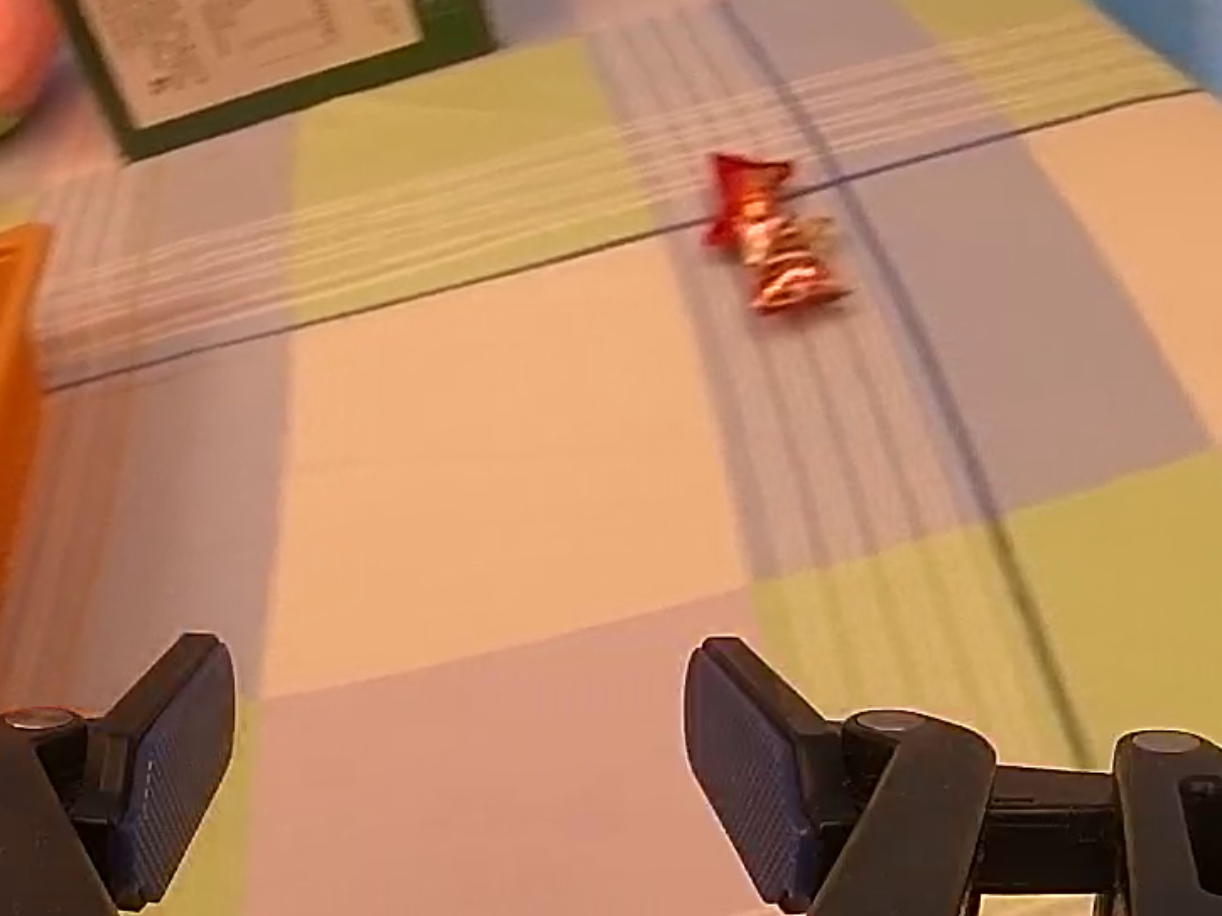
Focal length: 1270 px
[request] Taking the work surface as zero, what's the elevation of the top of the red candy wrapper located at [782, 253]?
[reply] 1.8 cm
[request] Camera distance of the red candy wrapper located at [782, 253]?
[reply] 42.4 cm
